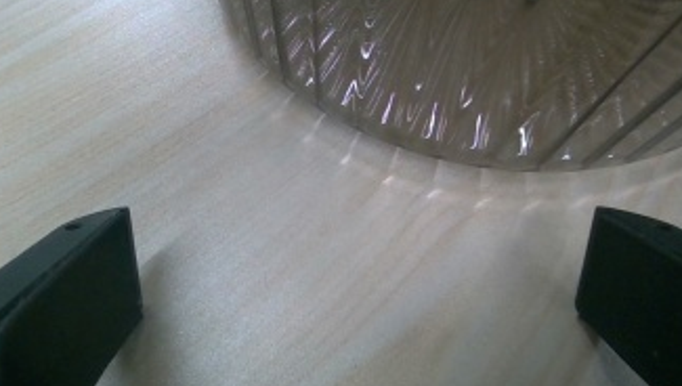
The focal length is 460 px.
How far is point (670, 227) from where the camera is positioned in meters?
0.076

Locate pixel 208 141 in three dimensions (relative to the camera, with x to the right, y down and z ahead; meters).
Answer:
(-0.034, -0.013, 0.116)

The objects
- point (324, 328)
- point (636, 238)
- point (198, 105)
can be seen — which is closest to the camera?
point (636, 238)

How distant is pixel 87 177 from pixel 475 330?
98 millimetres

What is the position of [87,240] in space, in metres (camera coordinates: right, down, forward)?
(-0.041, 0.008, 0.071)

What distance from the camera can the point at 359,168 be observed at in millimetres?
115

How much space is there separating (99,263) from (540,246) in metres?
0.093

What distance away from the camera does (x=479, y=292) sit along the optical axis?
0.103m

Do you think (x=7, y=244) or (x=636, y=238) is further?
(x=7, y=244)

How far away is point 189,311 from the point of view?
0.315 ft

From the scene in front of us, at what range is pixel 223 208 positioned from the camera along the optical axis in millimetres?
107

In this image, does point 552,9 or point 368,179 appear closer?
point 552,9

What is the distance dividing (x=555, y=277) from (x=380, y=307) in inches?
1.59

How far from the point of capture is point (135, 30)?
0.132 metres

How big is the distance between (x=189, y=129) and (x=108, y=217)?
4.5 centimetres

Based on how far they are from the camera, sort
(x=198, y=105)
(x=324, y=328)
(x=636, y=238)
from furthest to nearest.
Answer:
(x=198, y=105) > (x=324, y=328) > (x=636, y=238)

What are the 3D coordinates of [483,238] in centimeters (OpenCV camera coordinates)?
(3.3, 1.1, 10.9)

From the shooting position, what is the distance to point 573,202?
0.114 m

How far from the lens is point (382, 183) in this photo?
4.46 inches

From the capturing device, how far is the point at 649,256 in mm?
72

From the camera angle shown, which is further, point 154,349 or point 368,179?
point 368,179

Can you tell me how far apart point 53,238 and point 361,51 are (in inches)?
2.84

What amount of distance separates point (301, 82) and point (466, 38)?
4.4 centimetres
